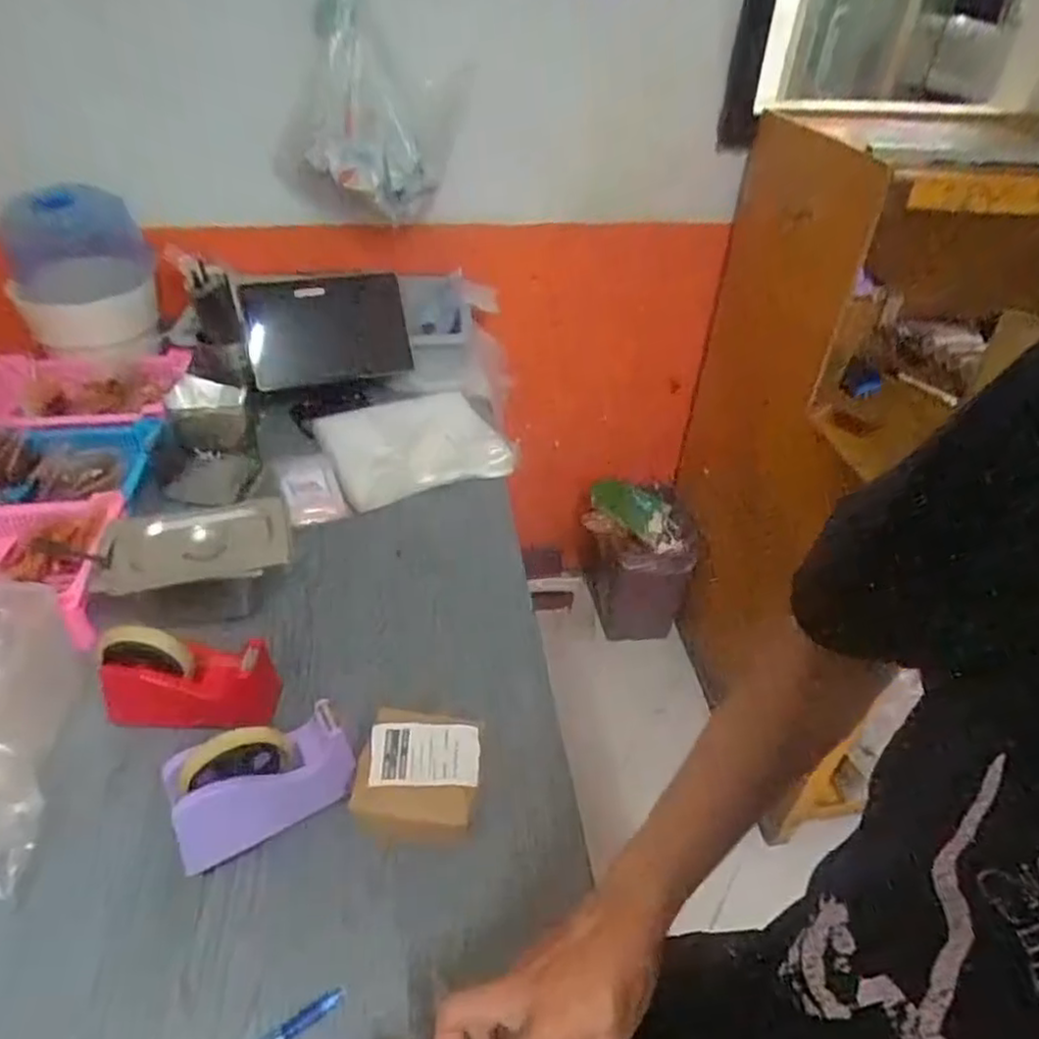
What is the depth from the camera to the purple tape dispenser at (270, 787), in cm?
59.6
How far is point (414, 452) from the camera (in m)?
1.026
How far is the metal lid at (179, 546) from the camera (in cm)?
75.4
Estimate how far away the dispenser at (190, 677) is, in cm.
67.4
